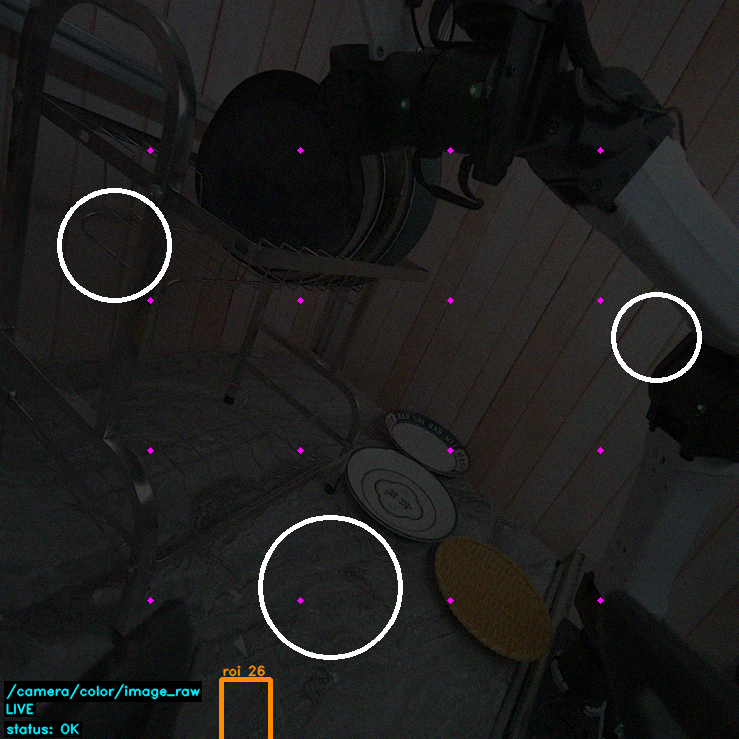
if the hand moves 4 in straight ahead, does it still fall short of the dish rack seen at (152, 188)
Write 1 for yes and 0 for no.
1
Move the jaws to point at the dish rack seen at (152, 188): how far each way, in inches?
The gripper is lined up with the dish rack seen at (152, 188) once it moves 5.7 in to the left and 2.9 in up.
